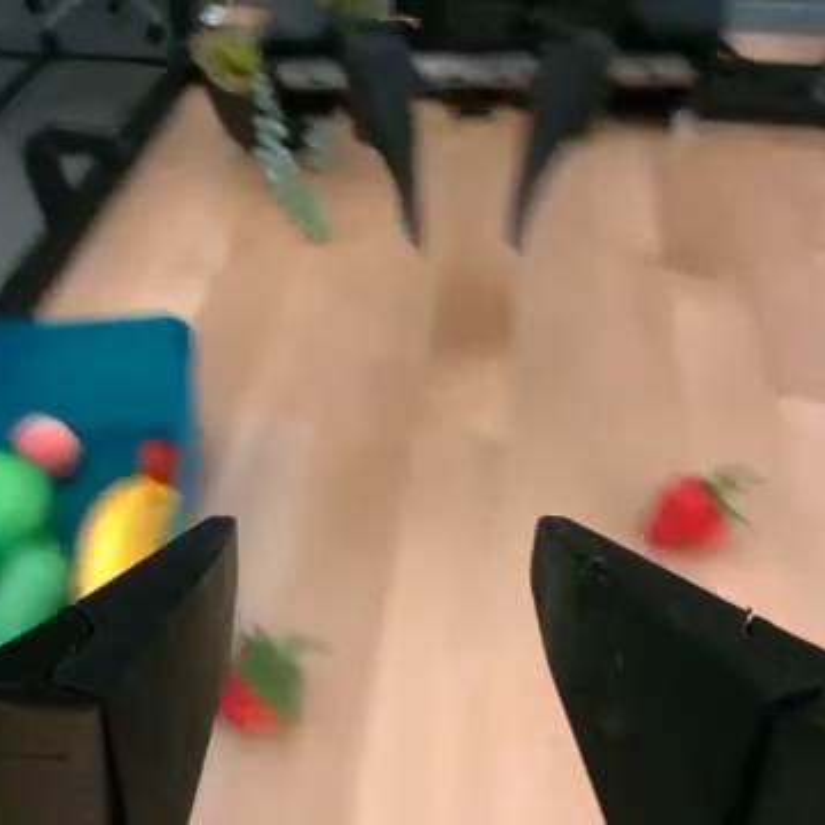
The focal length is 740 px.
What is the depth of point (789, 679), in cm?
6.0
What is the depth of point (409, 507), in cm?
35.7
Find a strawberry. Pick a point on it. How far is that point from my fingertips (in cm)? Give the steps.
Where the fingertips would meet: at (389, 549), depth ≈ 11.0 cm
Strawberry: at (688, 519), depth ≈ 32.6 cm
Forward = object depth - fingertip depth = 32.6 - 11.0 = 21.6 cm
Right of the fingertips ≈ 15.2 cm
Down from the fingertips ≈ 2.5 cm
Total distance = √(forward² + right² + down²) = √(21.6² + 15.2² + 2.5²) = 26.5 cm
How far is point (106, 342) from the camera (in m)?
0.364
